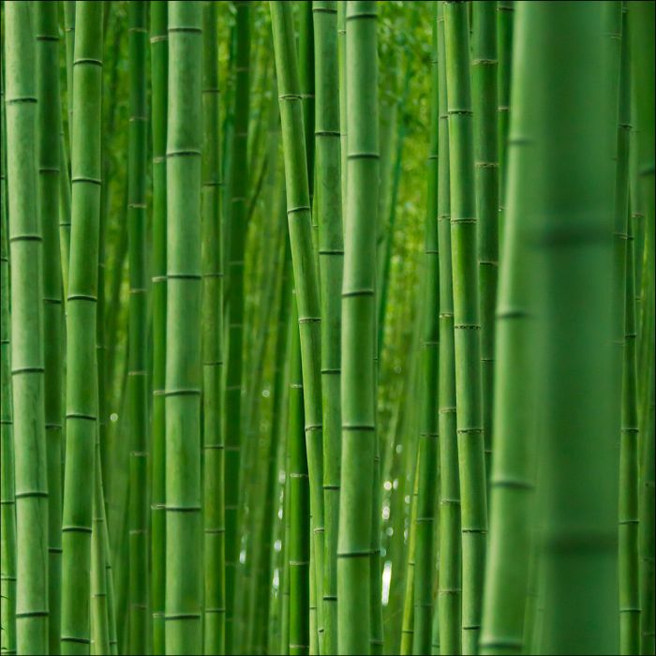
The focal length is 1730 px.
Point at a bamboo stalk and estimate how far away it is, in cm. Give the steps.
Position in the image: (184, 330)
Endpoints: (184, 2), (184, 653)
Apparent size = 653 - 2 = 651 px
Real size ≈ 183.3 cm
Distance from the camera = focal length × real size / apparent size = 1730 × 183.3 / 651 = 487.1 cm
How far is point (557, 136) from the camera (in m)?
3.812
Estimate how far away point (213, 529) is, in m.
6.783
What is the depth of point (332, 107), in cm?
555.0
